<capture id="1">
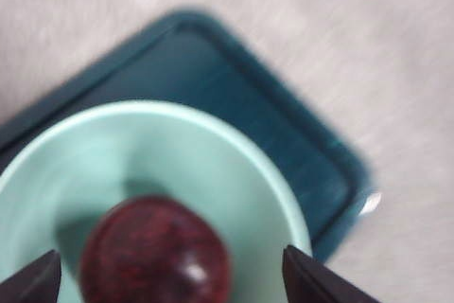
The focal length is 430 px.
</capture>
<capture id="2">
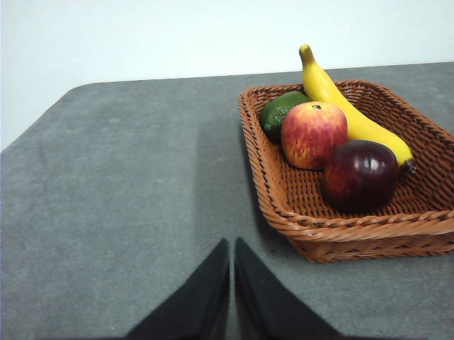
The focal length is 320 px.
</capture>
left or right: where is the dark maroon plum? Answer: right
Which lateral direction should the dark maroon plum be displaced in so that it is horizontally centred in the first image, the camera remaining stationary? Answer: right
